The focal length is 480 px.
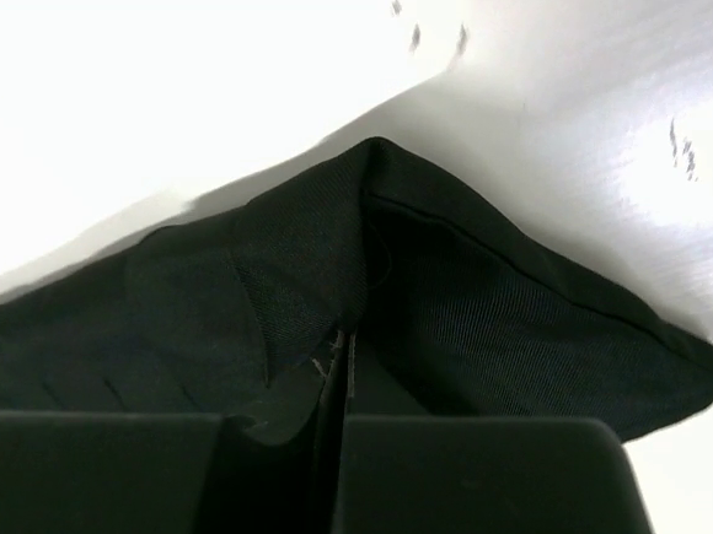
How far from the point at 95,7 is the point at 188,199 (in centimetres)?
7.0

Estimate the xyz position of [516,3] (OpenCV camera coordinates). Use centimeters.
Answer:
(4.5, -7.4, 13.4)

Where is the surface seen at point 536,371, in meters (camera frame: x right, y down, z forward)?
(0.067, 0.039, 0.177)

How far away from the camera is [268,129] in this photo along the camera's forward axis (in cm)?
17.1

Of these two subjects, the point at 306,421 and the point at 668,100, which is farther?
the point at 668,100

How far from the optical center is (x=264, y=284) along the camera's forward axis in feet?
0.572

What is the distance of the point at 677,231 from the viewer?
15.9 centimetres

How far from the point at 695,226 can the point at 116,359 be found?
0.246 m

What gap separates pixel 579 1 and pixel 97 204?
19.1cm

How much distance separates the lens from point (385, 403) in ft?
0.281

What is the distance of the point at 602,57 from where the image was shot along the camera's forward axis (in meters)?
0.136

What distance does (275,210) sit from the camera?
167 mm

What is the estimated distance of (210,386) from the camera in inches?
8.62

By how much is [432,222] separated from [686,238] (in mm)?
87

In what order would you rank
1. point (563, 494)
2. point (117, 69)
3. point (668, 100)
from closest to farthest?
point (563, 494) → point (668, 100) → point (117, 69)

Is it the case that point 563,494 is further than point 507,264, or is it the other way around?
point 507,264

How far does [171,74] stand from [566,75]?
0.423 ft

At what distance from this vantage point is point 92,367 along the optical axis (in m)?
0.238

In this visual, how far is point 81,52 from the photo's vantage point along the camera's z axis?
0.169 m

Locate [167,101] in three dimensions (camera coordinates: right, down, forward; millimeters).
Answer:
(-67, -59, 173)

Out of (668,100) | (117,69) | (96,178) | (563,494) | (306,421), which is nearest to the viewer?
(563,494)

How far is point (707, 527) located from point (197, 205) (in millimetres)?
288

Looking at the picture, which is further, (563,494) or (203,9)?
(203,9)
